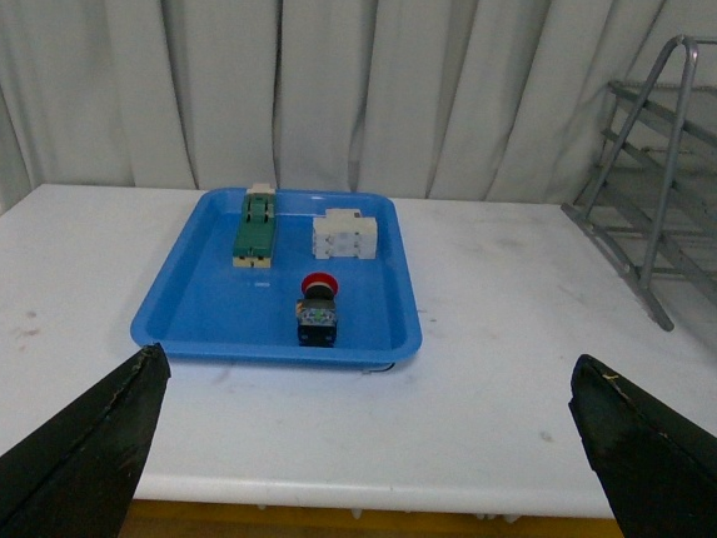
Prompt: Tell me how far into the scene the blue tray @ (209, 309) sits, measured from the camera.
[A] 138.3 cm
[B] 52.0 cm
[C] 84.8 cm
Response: B

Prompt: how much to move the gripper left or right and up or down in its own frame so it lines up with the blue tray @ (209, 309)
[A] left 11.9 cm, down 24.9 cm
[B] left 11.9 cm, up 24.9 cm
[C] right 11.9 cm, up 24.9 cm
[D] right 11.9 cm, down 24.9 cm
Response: A

